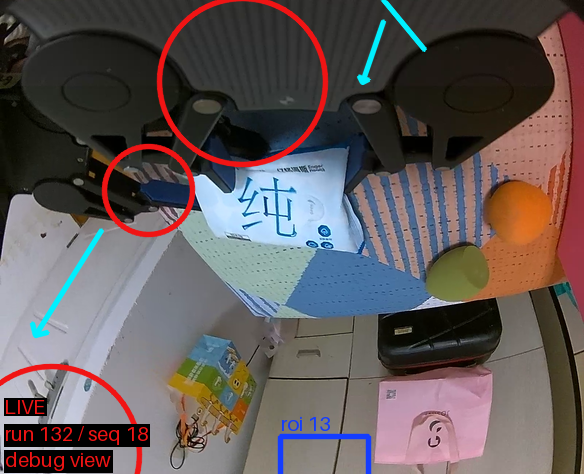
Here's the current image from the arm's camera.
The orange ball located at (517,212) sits 5 inches from the camera.
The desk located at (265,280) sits 10 inches from the camera.
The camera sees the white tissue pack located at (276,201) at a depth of 6 inches.
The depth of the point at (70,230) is 46 inches.
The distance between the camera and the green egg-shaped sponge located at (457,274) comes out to 7 inches.
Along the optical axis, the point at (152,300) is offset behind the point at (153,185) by 18 inches.
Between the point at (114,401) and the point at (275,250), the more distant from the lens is the point at (114,401).
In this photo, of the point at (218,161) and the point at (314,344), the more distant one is the point at (314,344).
